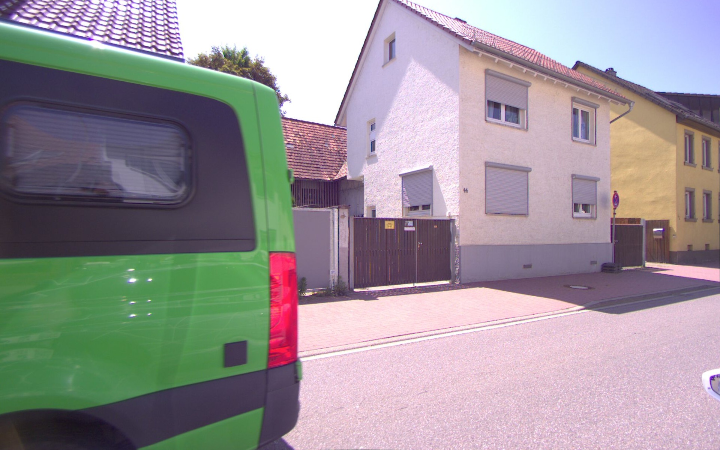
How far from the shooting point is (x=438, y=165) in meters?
11.3

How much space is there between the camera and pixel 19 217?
56.4 inches

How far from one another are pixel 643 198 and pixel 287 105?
73.0ft

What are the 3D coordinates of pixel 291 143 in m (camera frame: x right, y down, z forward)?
(-0.39, -0.44, 2.02)

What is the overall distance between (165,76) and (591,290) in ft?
33.6

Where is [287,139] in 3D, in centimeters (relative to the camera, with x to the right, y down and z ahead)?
(-42, -47, 205)

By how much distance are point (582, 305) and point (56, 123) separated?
9.07 meters

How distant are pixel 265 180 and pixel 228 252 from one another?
44cm

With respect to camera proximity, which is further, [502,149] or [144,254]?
[502,149]

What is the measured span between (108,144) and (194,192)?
391 mm

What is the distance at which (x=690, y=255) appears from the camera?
61.4ft

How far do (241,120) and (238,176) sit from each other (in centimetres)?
28

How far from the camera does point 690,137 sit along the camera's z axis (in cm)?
1904

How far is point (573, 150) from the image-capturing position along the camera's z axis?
13.7m

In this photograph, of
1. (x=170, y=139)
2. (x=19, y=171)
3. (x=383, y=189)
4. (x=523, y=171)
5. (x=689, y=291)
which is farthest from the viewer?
(x=383, y=189)

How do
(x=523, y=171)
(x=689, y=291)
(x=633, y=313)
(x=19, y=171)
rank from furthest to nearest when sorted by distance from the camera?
1. (x=523, y=171)
2. (x=689, y=291)
3. (x=633, y=313)
4. (x=19, y=171)

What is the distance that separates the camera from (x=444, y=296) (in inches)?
328

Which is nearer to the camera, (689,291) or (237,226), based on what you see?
(237,226)

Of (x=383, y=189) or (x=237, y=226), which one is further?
(x=383, y=189)

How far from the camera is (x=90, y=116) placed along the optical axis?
1.56 metres

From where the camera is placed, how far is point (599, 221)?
14564 mm

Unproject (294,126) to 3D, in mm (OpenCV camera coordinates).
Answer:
(-374, -536, 2031)

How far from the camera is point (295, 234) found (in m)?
1.94
